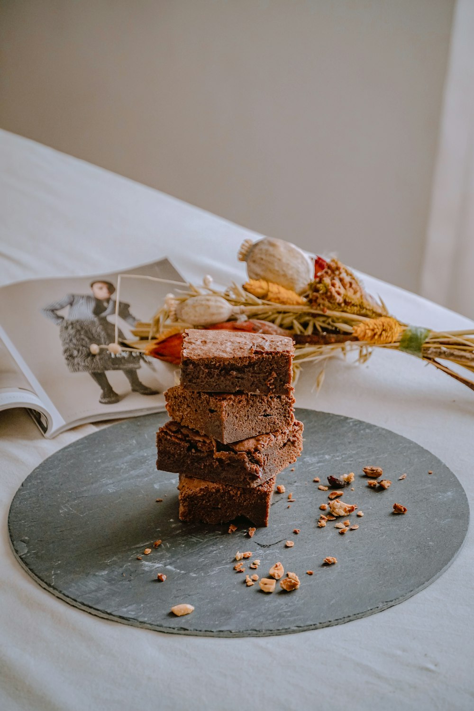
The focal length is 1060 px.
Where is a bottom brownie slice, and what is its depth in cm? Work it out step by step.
Pixel: (223, 501)
Edges: (179, 499), (270, 503)
Apparent size = √((270 - 179)² + (503 - 499)²) = 91 px
Real size ≈ 5.1 cm
Depth = focal length · real size / apparent size = 1060 · 5.1 / 91 = 59.4 cm
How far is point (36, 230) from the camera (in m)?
1.019
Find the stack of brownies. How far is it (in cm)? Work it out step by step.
Pixel: (230, 425)
Edges: (217, 522), (241, 332)
Apparent size = √((241 - 217)² + (522 - 332)²) = 192 px
Real size ≈ 10.7 cm
Depth = focal length · real size / apparent size = 1060 · 10.7 / 192 = 59.1 cm
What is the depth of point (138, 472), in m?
0.652
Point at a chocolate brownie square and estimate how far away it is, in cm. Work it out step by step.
Pixel: (229, 456)
Edges: (158, 453), (298, 454)
Apparent size = √((298 - 158)² + (454 - 453)²) = 140 px
Real size ≈ 8.0 cm
Depth = focal length · real size / apparent size = 1060 · 8.0 / 140 = 60.6 cm
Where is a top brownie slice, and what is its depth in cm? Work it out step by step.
Pixel: (236, 362)
Edges: (182, 358), (291, 364)
Apparent size = √((291 - 182)² + (364 - 358)²) = 109 px
Real size ≈ 6.1 cm
Depth = focal length · real size / apparent size = 1060 · 6.1 / 109 = 59.3 cm
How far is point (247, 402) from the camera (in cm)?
59.7
